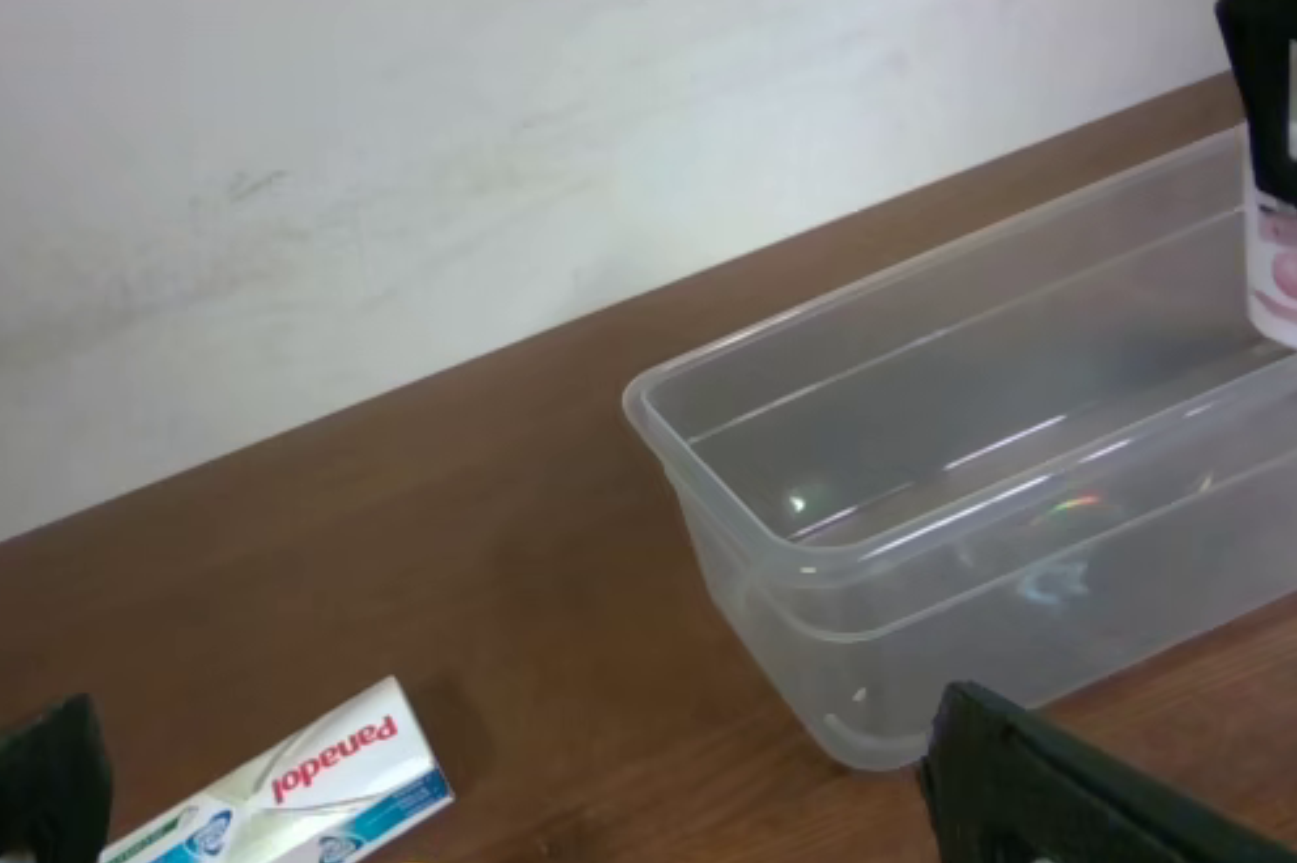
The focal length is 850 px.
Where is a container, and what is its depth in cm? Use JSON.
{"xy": [1008, 500], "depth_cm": 20.9}
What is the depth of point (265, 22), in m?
0.511
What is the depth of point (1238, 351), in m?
0.370
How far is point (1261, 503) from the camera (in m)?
0.232
